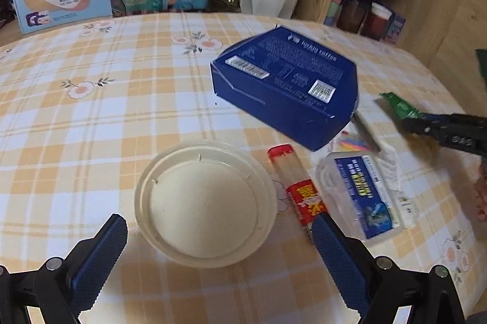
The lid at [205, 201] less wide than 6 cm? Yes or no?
No
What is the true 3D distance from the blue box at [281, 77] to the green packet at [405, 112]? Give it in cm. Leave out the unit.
19.0
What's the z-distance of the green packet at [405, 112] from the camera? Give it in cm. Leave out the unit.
23.2
